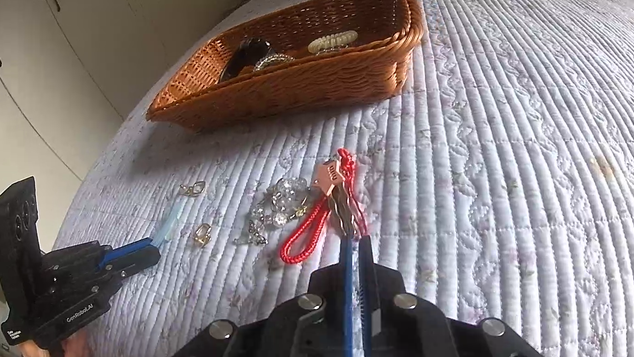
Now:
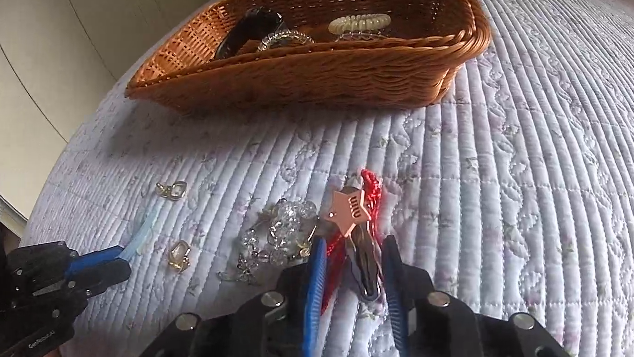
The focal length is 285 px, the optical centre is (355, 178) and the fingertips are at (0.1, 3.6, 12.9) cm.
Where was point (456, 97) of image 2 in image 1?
[414, 87]
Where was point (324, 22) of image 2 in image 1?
[305, 44]
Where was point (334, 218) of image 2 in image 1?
[318, 183]
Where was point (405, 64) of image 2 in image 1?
[357, 65]
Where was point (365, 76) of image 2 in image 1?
[332, 80]
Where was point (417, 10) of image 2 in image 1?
[382, 23]
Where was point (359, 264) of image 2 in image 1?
[339, 214]
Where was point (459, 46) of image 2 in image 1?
[394, 44]
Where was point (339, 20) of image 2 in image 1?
[316, 40]
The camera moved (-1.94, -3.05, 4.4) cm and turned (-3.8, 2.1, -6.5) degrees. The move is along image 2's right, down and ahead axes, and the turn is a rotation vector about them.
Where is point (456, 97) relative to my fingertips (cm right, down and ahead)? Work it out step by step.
In image 1: (414, 87)
Lens distortion: too large to triangulate
Estimated depth ≈ 18.6 cm
Right of the camera ≈ 7.1 cm
Down from the camera ≈ -5.7 cm
From the fingertips = (right, down, depth) - fingertips = (7.1, -5.7, 18.6) - (0.1, 3.6, 12.9) = (7.0, -9.3, 5.7) cm
Between the fingers? no
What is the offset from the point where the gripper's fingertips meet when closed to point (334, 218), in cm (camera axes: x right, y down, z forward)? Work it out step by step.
In image 1: (318, 183)
Lens distortion: small
Corrected for the turn = (318, 183) rotated by (3.8, -2.1, 6.5) degrees = (308, 159)
Disparity in y = 159 - 218 = -59 px
Pixels from centre = 159 - 178 = -19 px
Depth = (focal length · move down - pixels from centre · move ahead) / disparity = (285 · (-3.05) - (-19) · 4.4) / (-59) = (-869.25 - (-83.6)) / (-59) = -785.65 / (-59) = 13.3 cm
Right of the camera = (x - centre x) · depth / focal length = (334 - 355) · 13.3 / 285 = -1.0 cm
Down from the camera = (y - centre y) · depth / focal length = (218 - 178) · 13.3 / 285 = 1.9 cm
From the fingertips = (right, down, depth) - fingertips = (-1.0, 1.9, 13.3) - (0.1, 3.6, 12.9) = (-1.1, -1.7, 0.4) cm
Between the fingers? maybe
